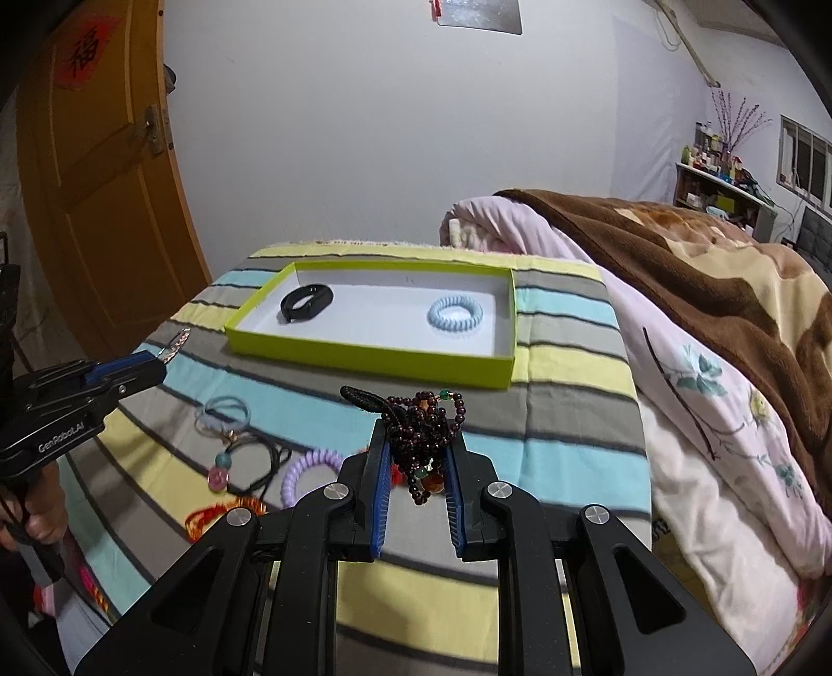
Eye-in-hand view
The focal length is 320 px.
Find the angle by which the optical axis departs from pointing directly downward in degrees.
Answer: 51°
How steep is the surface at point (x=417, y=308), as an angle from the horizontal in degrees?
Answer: 0°
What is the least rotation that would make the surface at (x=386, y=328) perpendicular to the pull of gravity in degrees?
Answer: 1°
